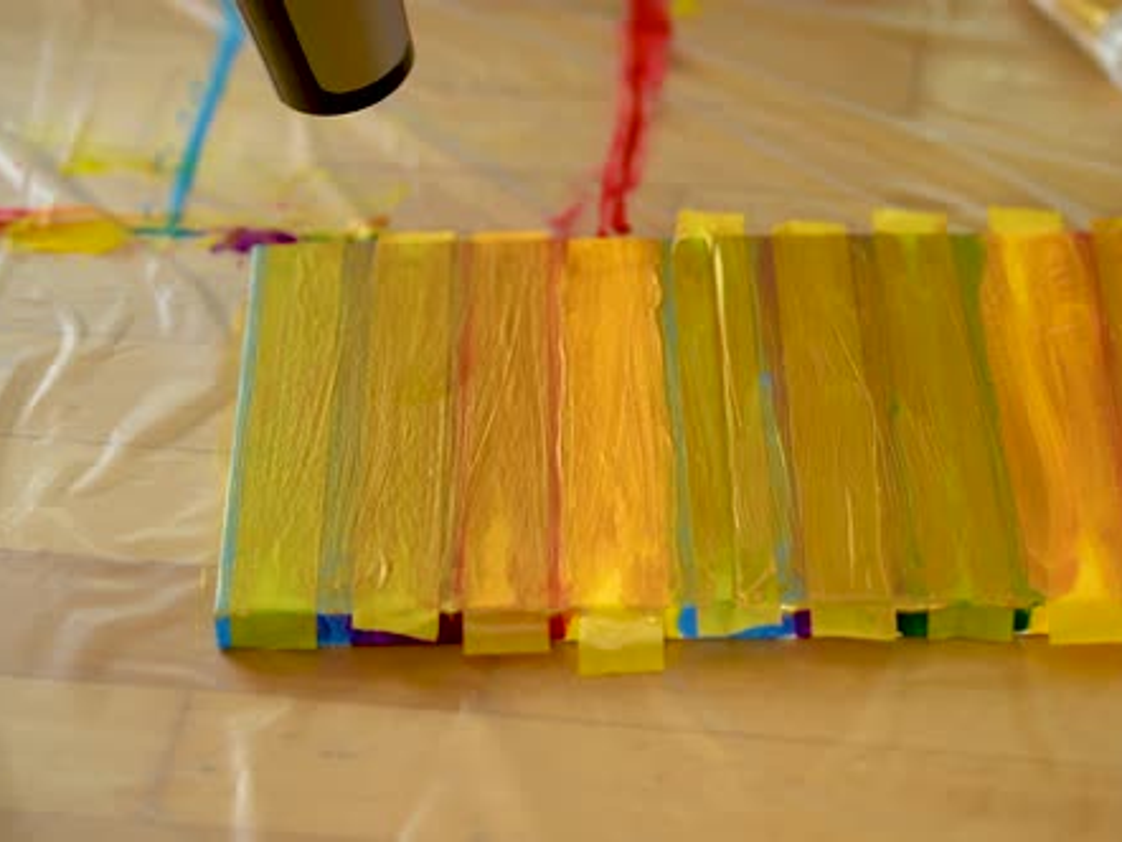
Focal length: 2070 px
the painter's tape strip at 1064,432 breadth (m): 0.047
sensor-to-painter's tape strip at 1064,432 distance (m): 0.857
